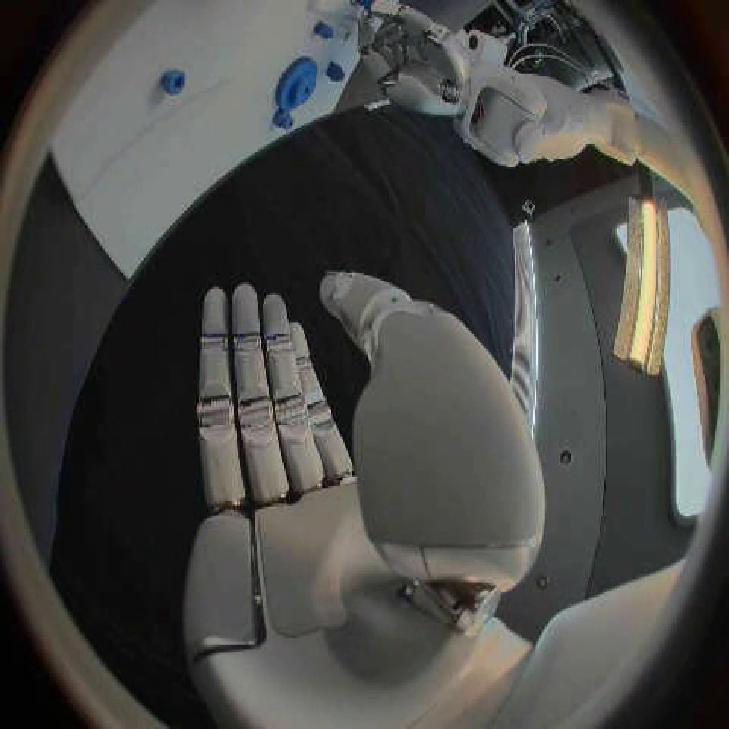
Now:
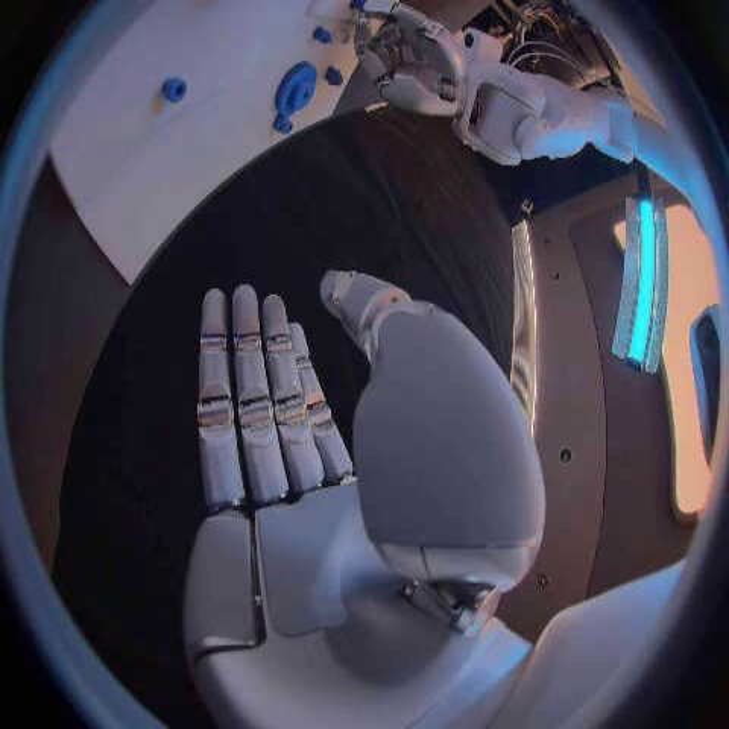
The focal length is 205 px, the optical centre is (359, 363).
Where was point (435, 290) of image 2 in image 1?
[436, 291]
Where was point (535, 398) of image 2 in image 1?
[535, 399]
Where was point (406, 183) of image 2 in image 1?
[407, 182]
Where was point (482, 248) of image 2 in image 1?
[483, 249]
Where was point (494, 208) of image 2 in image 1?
[495, 209]
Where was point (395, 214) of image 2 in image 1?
[396, 214]
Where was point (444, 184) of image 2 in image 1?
[445, 184]
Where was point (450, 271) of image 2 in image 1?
[451, 271]
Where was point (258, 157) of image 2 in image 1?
[259, 153]
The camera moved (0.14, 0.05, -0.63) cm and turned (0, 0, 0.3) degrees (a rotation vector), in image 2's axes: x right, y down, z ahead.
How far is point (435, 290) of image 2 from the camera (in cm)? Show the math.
Same point in image 1: (436, 291)
Lens distortion: too large to triangulate
Estimated depth: about 86.5 cm
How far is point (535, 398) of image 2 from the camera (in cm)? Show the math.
Same point in image 1: (535, 399)
Lens distortion: too large to triangulate
Estimated depth: about 110.7 cm
